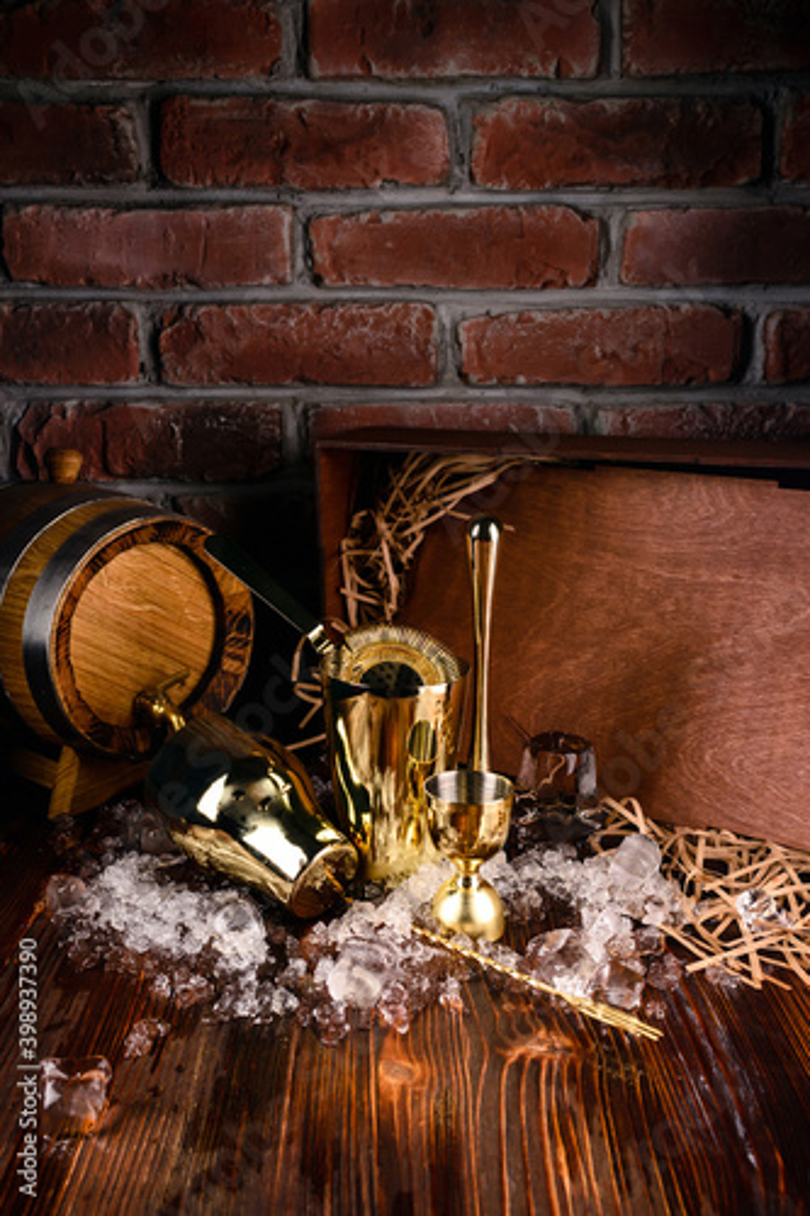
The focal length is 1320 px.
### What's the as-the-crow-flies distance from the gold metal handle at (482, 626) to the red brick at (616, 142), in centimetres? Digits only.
43.7

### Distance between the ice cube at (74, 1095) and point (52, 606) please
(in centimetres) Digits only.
34.0

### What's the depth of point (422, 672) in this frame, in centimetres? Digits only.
90.9

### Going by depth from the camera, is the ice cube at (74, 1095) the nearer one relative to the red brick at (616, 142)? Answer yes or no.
yes

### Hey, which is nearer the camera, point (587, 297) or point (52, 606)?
point (52, 606)

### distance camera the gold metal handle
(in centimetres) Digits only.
90.1

